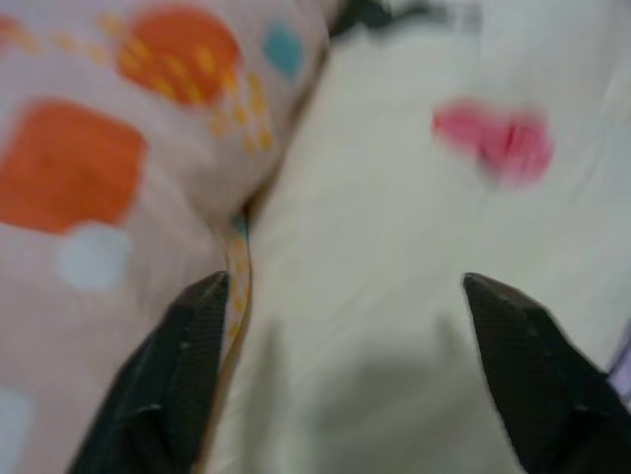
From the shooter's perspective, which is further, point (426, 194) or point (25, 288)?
point (426, 194)

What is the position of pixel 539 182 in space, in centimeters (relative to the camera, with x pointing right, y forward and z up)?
(12.9, 22.9, 2.9)

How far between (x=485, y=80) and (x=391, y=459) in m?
0.261

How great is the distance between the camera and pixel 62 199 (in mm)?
140

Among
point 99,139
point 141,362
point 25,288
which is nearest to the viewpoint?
point 141,362

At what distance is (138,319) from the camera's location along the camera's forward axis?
5.21 inches

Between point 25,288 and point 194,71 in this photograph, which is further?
point 194,71

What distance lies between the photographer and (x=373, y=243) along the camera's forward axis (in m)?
0.213

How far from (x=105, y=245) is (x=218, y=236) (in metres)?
0.066

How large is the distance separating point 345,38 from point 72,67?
23.7cm

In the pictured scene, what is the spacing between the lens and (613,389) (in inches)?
2.76

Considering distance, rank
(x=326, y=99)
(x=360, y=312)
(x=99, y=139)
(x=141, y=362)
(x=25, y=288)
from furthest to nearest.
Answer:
(x=326, y=99), (x=360, y=312), (x=99, y=139), (x=25, y=288), (x=141, y=362)

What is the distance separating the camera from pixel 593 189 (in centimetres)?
22.4

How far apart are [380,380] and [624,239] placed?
0.477 feet

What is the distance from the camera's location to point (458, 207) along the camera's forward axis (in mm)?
220

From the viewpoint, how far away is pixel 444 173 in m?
0.235

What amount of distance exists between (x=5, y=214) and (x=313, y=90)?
229mm

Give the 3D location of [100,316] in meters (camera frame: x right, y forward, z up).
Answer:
(-0.067, 0.123, -0.026)

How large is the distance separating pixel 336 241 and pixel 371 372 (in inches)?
2.86

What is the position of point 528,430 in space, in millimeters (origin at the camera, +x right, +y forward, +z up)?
(42, 79, -39)

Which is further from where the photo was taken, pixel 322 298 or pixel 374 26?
pixel 374 26

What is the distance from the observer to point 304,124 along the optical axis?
0.938ft

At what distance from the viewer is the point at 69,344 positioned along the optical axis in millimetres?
118
